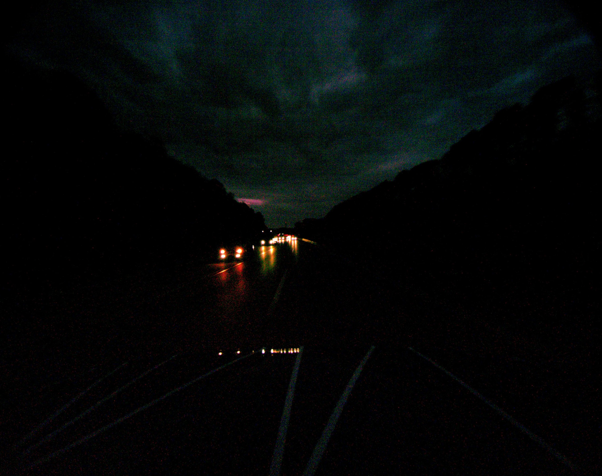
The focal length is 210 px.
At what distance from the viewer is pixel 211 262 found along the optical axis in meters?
15.6

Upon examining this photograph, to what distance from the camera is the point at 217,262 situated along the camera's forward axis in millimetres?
15896

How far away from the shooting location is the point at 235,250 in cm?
1600

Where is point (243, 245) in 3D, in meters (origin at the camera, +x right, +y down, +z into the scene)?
(-5.00, 0.47, 17.94)

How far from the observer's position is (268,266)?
12.5 metres

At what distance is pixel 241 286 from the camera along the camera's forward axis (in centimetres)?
752

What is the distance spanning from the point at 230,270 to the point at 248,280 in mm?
3549

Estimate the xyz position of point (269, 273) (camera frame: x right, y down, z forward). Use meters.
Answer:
(-1.56, 1.58, 10.18)

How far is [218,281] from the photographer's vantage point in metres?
8.69

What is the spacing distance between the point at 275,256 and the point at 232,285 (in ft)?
38.3

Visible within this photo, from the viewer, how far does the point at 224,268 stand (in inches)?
501

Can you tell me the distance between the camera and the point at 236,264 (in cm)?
1412

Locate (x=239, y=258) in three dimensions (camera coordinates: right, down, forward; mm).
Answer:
(-4735, 1341, 15875)

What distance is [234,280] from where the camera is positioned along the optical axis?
874cm
